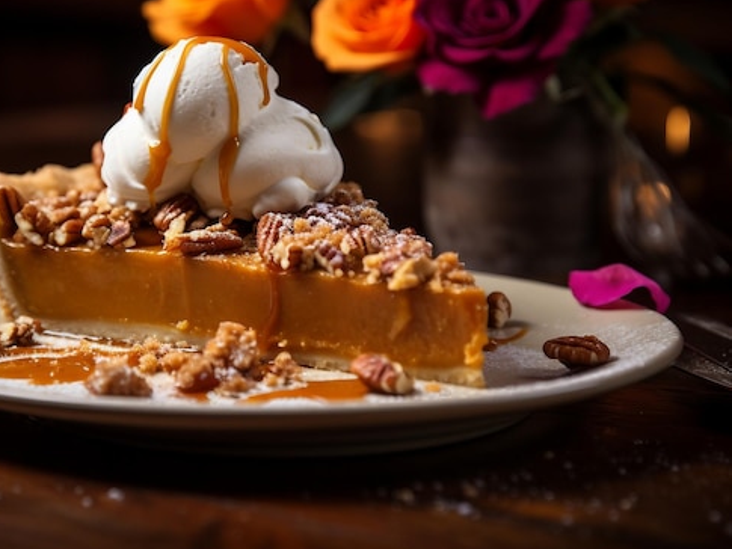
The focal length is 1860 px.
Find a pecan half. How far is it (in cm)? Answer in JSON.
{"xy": [204, 242], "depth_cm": 51.7}
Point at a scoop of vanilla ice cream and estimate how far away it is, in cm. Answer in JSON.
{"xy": [204, 131], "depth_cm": 51.7}
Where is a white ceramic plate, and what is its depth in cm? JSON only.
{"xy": [284, 420], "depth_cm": 41.6}
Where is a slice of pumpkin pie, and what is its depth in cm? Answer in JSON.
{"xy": [221, 233], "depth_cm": 51.8}
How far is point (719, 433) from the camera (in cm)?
45.3
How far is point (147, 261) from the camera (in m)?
0.53
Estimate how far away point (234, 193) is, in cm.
52.0
